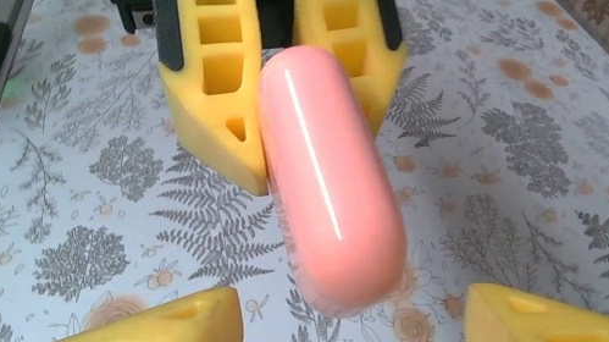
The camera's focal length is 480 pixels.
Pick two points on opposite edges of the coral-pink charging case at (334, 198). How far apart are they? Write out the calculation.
True size ≈ 5.9 cm
Endpoints: (294, 46), (363, 307)
Size in pixels = √((363 − 294)² + (307 − 46)²) = 270 px
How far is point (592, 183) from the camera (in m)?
0.461
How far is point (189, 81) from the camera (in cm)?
11.7
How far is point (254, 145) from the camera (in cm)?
11.6
